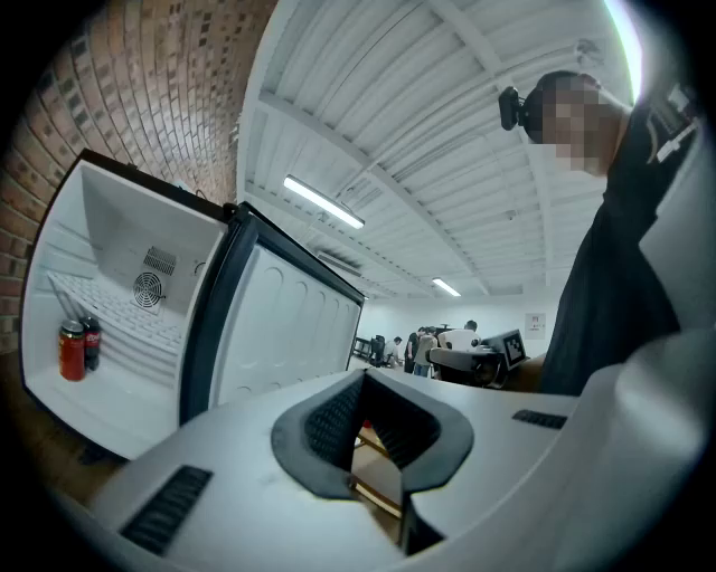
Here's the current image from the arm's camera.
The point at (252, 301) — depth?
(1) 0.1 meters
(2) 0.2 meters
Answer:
2
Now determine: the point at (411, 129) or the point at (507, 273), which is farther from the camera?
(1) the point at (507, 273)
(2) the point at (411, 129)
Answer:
1
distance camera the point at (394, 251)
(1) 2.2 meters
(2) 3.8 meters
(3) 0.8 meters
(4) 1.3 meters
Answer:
2
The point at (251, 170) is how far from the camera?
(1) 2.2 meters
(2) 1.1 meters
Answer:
1
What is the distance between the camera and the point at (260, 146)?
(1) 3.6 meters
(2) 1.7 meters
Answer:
2
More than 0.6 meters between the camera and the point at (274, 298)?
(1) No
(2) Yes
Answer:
1
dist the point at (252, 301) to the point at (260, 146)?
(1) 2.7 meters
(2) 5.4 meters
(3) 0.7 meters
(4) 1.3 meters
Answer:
1
